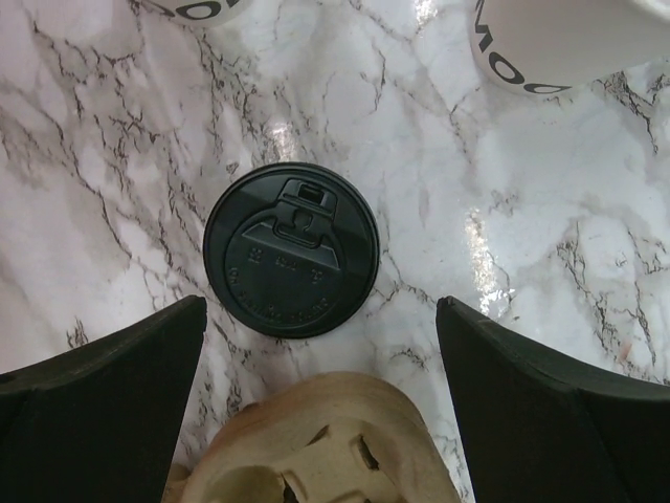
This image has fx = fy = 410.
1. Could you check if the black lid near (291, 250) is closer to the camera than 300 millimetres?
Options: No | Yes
Yes
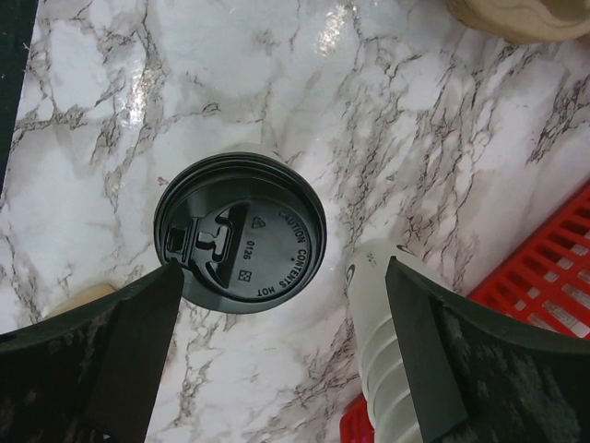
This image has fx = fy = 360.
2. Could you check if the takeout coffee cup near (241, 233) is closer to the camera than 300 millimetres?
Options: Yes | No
Yes
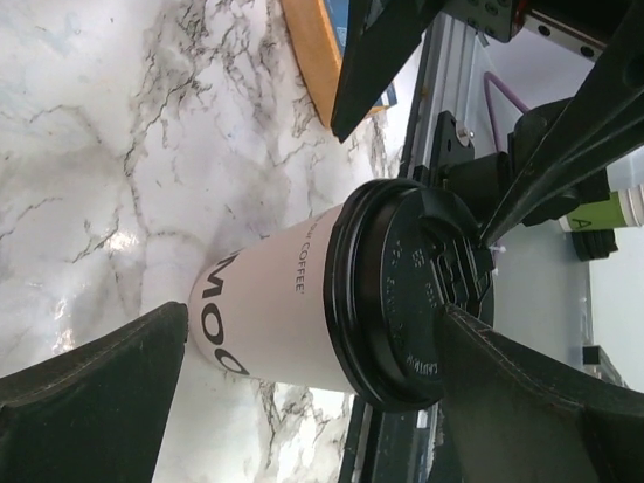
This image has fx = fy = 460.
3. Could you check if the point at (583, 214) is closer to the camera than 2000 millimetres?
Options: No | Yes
Yes
